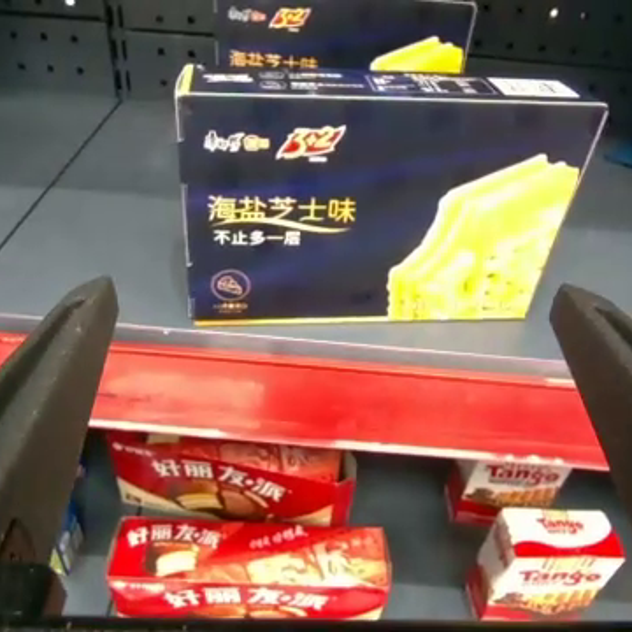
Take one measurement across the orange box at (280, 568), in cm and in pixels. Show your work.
Physical size ≈ 21.4 cm
Opposite edges: (109, 567), (390, 570)
Apparent size = √((390 - 109)² + (570 - 567)²) = 281 px
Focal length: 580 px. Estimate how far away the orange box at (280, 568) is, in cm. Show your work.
Depth = focal length × physical size / apparent size = 580 × 21.4 / 281 = 44.2 cm
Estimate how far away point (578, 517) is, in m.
0.468
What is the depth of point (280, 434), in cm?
24.7
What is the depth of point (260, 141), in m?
0.199
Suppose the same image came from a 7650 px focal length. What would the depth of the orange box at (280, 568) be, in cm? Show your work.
Depth = focal length × physical size / apparent size = 7650 × 21.4 / 281 = 582.6 cm
